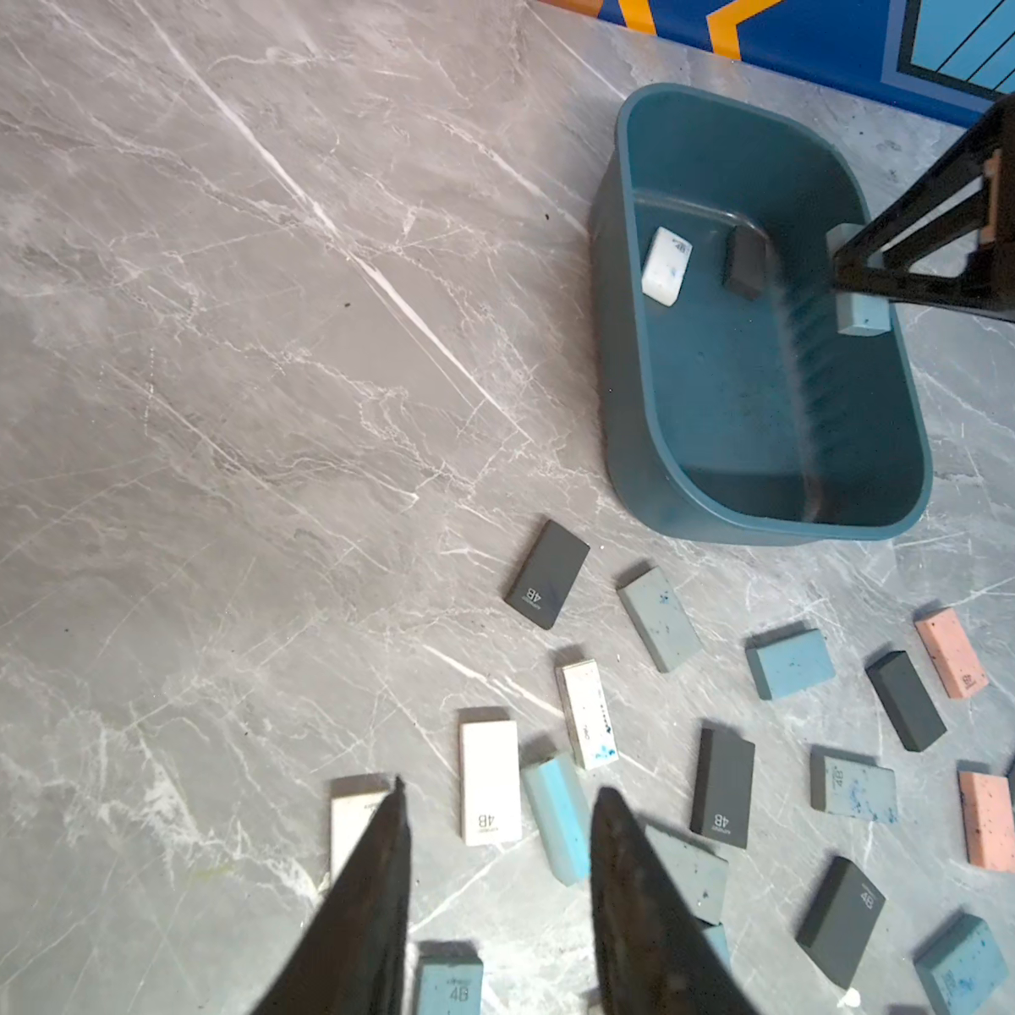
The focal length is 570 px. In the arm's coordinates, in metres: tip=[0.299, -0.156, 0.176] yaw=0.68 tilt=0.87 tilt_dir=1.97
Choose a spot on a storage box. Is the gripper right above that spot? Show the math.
Storage box: pixel (613, 368)
Going straight down, the gripper lands at: (389, 761)
Gap right in the image ≈ 0.098 m
Gap up in the image ≈ 0.173 m
Image right, in the arm's axes = (cos(yaw), sin(yaw)) = (cos(0.68), sin(0.68)) = (0.778, 0.629)
Image up, in the arm's axes = (-sin(yaw), cos(yaw)) = (-0.629, 0.778)
Move = gap right · image right + gap up · image up = 0.098 · (0.778, 0.629) + 0.173 · (-0.629, 0.778) = (-0.033, 0.196) m
Target = tip + move = (0.299, -0.156) + (-0.033, 0.196) = (0.266, 0.040) m
Distance to move = √((-0.033)² + 0.196²) = 0.199 m
Lined up (within 0.02 m)? 0.199 ≥ 0.02, so no
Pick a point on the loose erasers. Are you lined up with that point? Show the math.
Loose erasers: pixel (661, 621)
Going straight down, the gripper lands at: (389, 761)
Gap right in the image ≈ 0.128 m
Gap up in the image ≈ 0.057 m
Image right, in the arm's axes = (cos(yaw), sin(yaw)) = (cos(0.68), sin(0.68)) = (0.778, 0.629)
Image up, in the arm's axes = (-sin(yaw), cos(yaw)) = (-0.629, 0.778)
Move = gap right · image right + gap up · image up = 0.128 · (0.778, 0.629) + 0.057 · (-0.629, 0.778) = (0.064, 0.125) m
Target = tip + move = (0.299, -0.156) + (0.064, 0.125) = (0.363, -0.031) m
Distance to move = √(0.064² + 0.125²) = 0.140 m
Lined up (within 0.02 m)? 0.140 ≥ 0.02, so no
